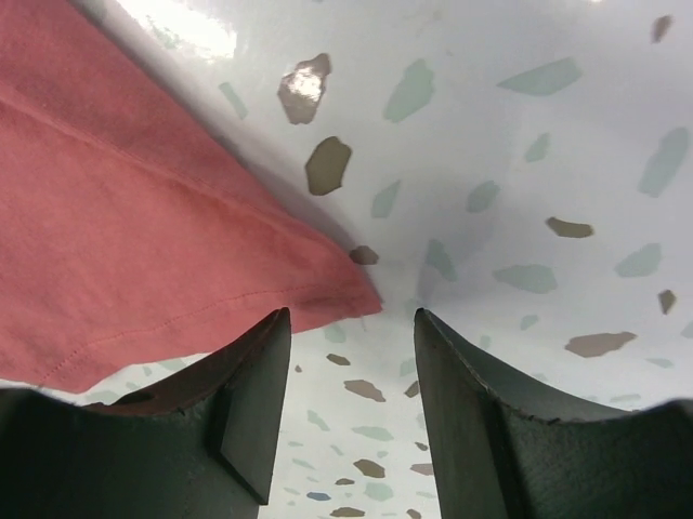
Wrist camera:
### Tell me the distance from the viewpoint to point [509, 151].
11.6 cm

### Tell me the distance from the viewpoint to point [471, 184].
12.4 cm

### Tell me the distance from the viewpoint to point [139, 35].
11.2 cm

